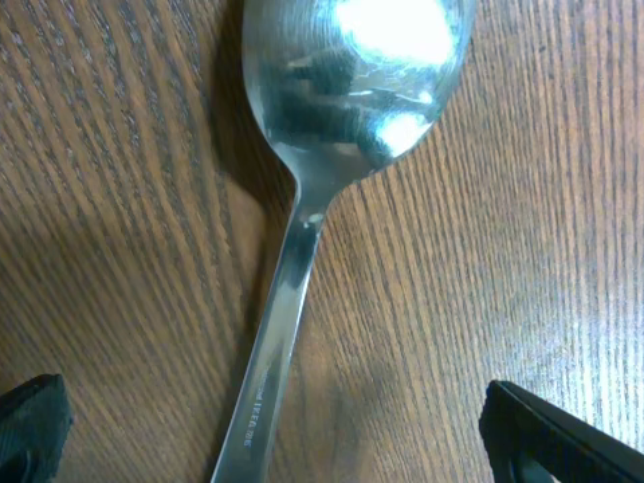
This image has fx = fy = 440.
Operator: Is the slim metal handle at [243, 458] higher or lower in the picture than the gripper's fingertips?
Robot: The slim metal handle at [243, 458] is lower in the picture.
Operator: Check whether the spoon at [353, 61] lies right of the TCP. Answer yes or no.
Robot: yes
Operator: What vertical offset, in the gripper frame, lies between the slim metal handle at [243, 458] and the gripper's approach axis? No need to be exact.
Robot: Should be 44 millimeters down.
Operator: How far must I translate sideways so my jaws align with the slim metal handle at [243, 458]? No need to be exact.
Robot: Something like 8 millimeters to the left.
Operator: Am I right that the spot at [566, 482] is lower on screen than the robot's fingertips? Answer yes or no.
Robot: Yes.
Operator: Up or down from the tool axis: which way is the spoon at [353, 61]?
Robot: It's up.
